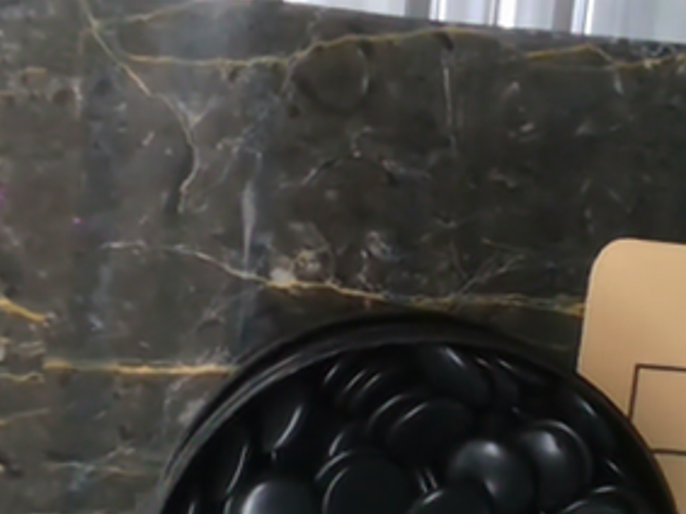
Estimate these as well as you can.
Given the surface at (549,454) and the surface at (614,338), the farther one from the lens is the surface at (614,338).
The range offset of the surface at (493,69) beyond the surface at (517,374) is 44 millimeters.
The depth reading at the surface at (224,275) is 290 millimeters.
